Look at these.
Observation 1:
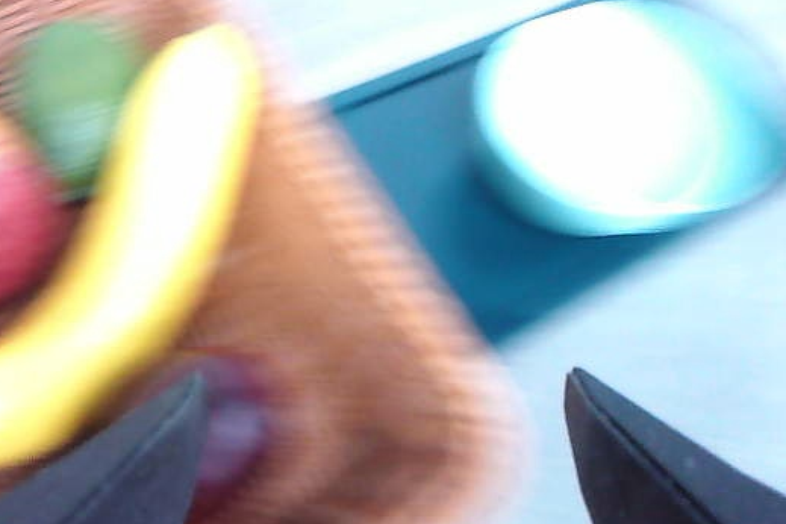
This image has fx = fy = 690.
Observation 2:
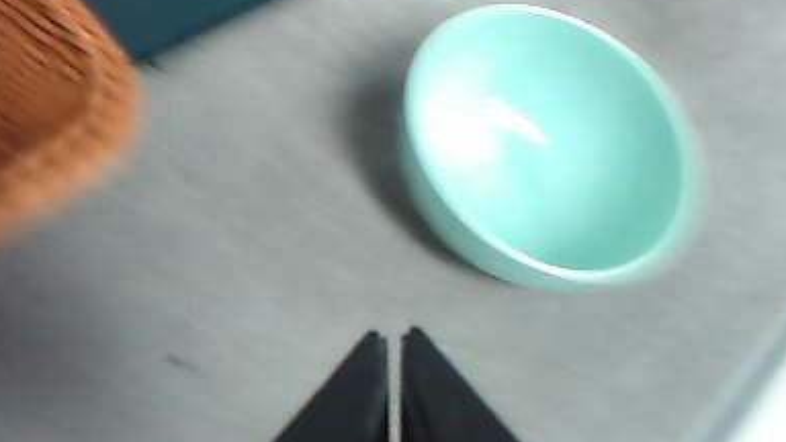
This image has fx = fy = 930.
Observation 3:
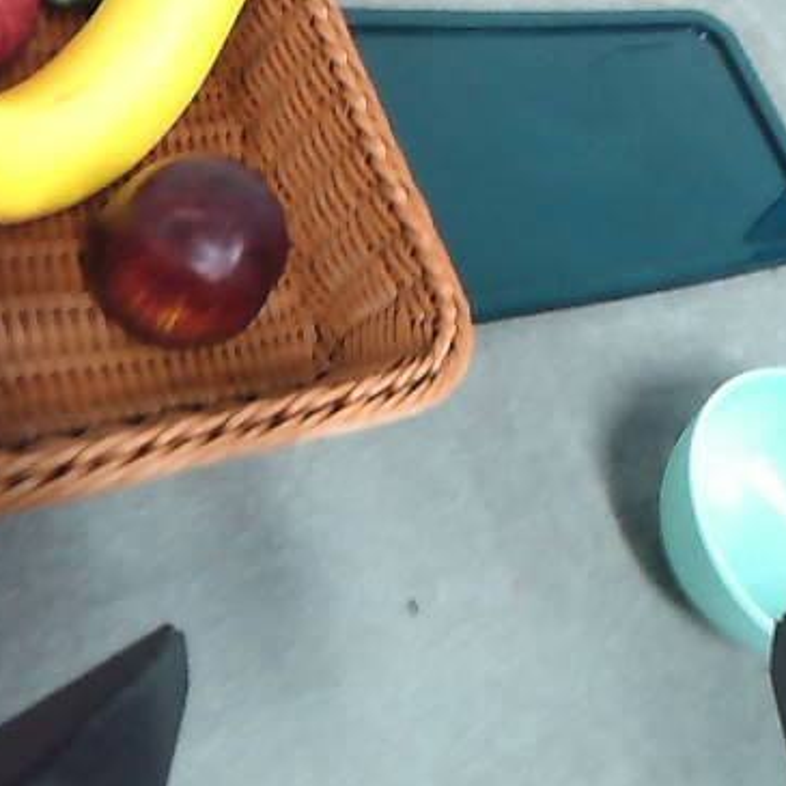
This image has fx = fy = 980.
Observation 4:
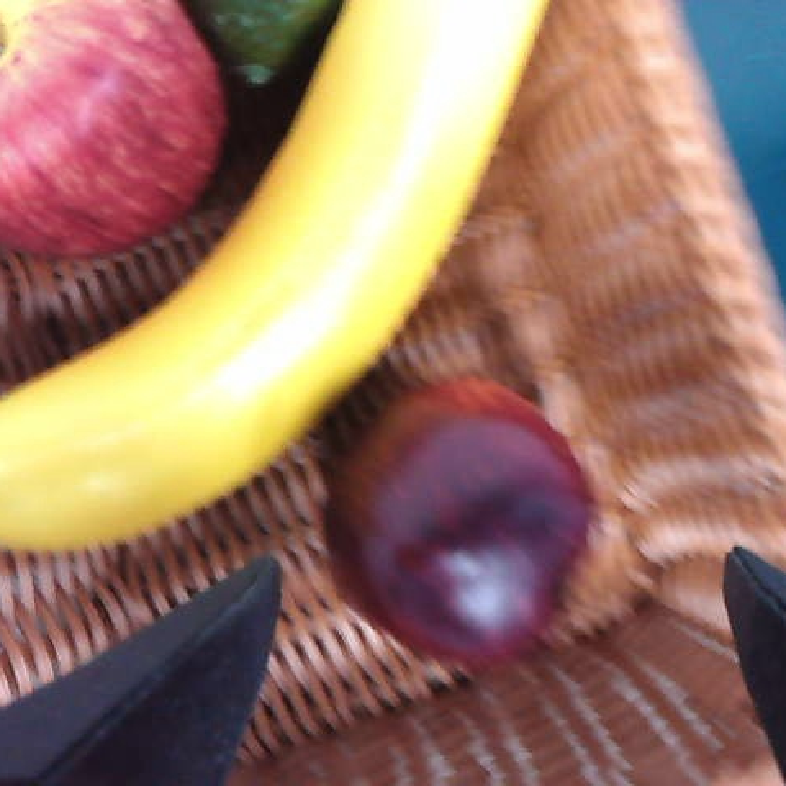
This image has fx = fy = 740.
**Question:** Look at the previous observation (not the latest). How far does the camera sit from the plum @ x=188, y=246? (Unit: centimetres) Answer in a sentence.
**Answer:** It's 30 centimetres away.

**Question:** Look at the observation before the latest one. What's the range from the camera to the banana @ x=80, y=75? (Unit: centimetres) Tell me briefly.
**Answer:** About 33 centimetres from the camera.

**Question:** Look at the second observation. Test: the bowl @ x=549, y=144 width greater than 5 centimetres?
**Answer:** yep

